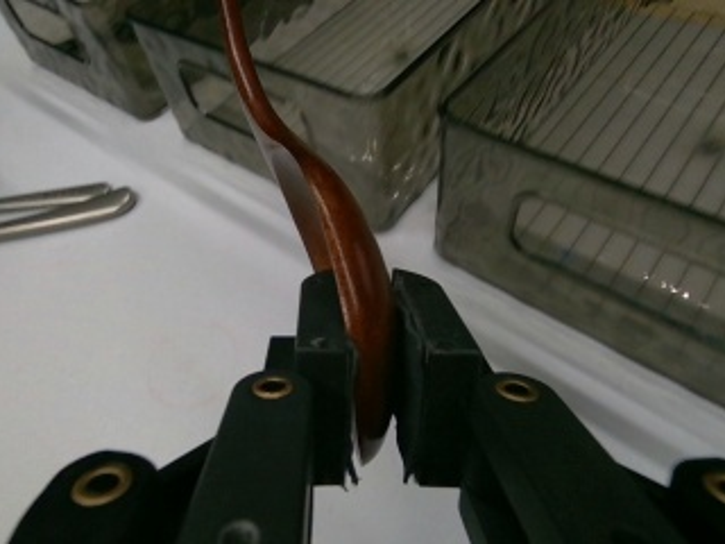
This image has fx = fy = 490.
I'd like to know which is nearer the camera: the point at [282, 96] or the point at [98, 66].
[1] the point at [98, 66] [2] the point at [282, 96]
Answer: 2
Say the depth of the point at [354, 39].
[1] 56.0 cm [2] 33.2 cm
Answer: 2
i need the depth for the point at [207, 400]
[1] 11.8 cm [2] 19.2 cm [3] 31.1 cm
Answer: 2
So how far away from us is the point at [286, 361] in this picture?
[1] 13.6 cm [2] 23.7 cm [3] 41.1 cm [4] 7.9 cm
Answer: 4
